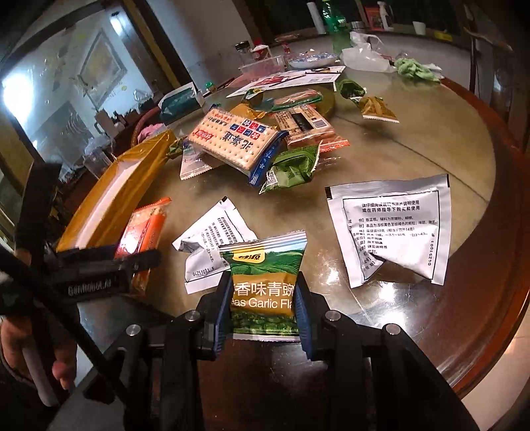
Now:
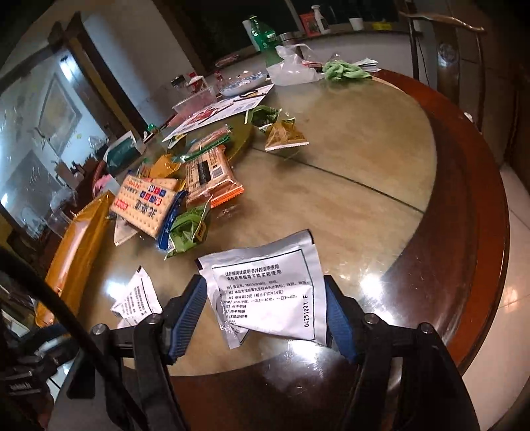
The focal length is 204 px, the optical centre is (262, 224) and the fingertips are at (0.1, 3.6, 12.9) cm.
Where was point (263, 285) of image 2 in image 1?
[398, 220]
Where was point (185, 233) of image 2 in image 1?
[291, 169]
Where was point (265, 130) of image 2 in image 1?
[358, 100]
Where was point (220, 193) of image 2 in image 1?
[326, 141]
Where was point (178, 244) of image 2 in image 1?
[281, 178]
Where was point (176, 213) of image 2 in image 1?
[275, 150]
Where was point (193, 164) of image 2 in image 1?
[284, 114]
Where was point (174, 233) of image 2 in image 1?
[278, 167]
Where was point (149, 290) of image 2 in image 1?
[238, 223]
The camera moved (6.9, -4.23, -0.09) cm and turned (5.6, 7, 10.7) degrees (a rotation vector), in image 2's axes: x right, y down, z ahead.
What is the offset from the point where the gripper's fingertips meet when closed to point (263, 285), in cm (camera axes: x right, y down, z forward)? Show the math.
Same point in image 1: (398, 220)
Lens distortion: too large to triangulate
Estimated depth ≈ 11.7 cm
Right of the camera = (x − centre x) × depth ÷ focal length = (263 − 262) × 11.7 ÷ 204 = 0.1 cm
Down from the camera = (y − centre y) × depth ÷ focal length = (285 − 224) × 11.7 ÷ 204 = 3.5 cm
Offset = (right, down, depth) − fingertips = (0.1, 3.5, 11.7) − (0.1, 3.6, 12.9) = (0.0, -0.1, -1.2) cm
If I closed now, would that point be between the fingertips? yes
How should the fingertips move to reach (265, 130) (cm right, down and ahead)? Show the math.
Same point in image 1: (358, 100)
Lens distortion: too large to triangulate
Estimated depth ≈ 25.9 cm
Right of the camera ≈ 0.3 cm
Down from the camera ≈ -12.9 cm
Offset = (right, down, depth) − fingertips = (0.3, -12.9, 25.9) − (0.1, 3.6, 12.9) = (0.2, -16.5, 13.0) cm
If I closed now, would that point be between the fingertips? no
